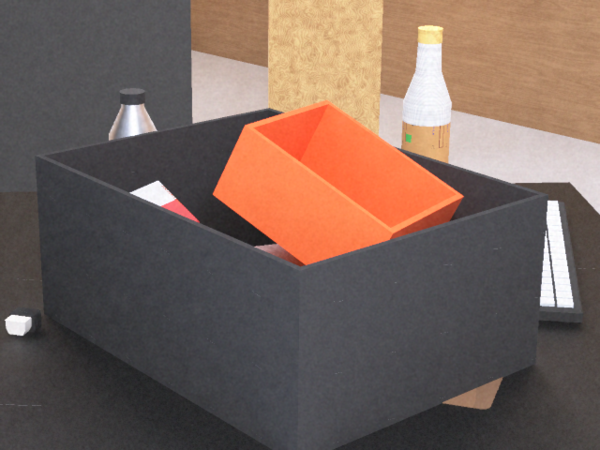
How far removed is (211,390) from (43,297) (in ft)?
0.930

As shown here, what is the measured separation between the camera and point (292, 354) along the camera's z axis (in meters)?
1.065

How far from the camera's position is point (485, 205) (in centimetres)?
127.5

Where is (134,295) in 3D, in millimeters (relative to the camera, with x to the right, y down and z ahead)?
(-152, 65, 1231)

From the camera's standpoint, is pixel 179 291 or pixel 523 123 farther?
pixel 523 123

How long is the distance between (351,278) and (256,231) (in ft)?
1.533

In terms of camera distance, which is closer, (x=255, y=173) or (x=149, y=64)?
(x=255, y=173)

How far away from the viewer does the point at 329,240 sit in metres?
1.141

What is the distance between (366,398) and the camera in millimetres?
1127

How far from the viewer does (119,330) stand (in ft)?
4.152

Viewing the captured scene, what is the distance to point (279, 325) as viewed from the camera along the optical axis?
1.070m

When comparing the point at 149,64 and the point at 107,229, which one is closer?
the point at 107,229

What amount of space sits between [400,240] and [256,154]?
0.152 m

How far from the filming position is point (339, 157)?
1.280 m

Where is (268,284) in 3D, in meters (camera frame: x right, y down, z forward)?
(-0.025, 0.048, 1.069)

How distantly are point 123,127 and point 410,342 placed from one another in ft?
1.818

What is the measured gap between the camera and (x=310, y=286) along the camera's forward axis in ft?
3.436
